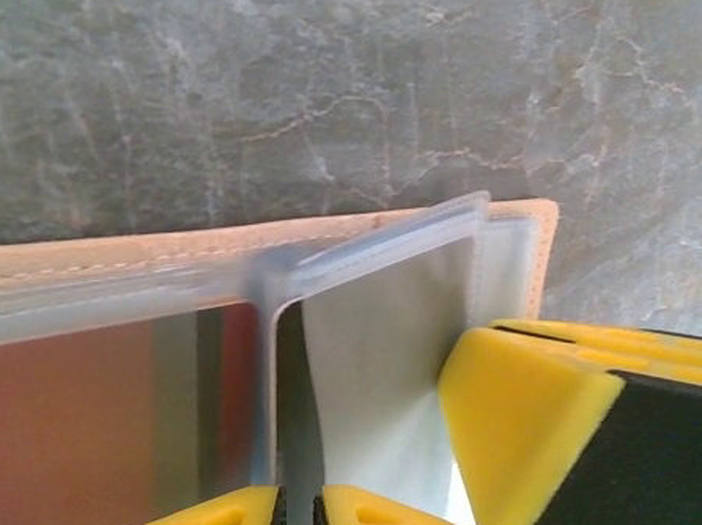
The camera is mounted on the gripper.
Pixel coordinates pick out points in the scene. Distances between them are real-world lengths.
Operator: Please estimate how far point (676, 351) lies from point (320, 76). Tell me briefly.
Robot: Roughly 8.0 centimeters.
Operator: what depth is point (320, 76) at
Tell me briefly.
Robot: Maybe 9.4 centimeters.
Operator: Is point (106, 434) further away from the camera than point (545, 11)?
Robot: Nope
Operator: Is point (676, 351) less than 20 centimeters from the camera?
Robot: Yep
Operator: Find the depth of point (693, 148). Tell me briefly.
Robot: 19.5 centimeters, roughly.
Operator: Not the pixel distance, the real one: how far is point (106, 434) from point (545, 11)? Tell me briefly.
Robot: Around 11.2 centimeters.
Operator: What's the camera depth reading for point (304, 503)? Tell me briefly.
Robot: Close to 10.1 centimeters.
